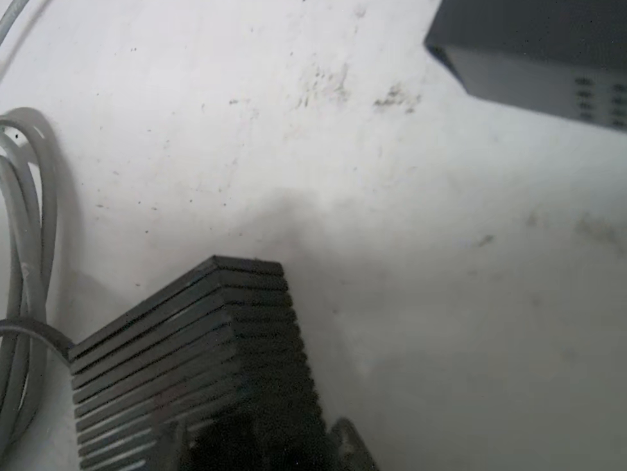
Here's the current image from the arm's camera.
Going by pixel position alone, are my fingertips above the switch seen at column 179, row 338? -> No.
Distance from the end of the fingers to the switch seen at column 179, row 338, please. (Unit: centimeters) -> 2.8 centimeters.
